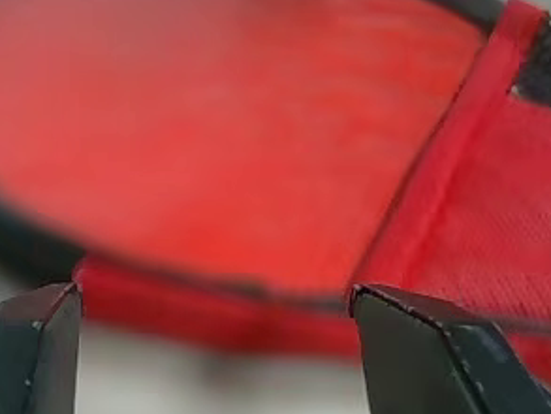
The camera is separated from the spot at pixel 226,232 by 16 cm.
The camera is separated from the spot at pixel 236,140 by 19 cm.
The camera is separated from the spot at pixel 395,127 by 20 cm.
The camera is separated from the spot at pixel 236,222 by 17 cm.
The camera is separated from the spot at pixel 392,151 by 20 cm.
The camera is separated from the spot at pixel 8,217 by 15 cm.
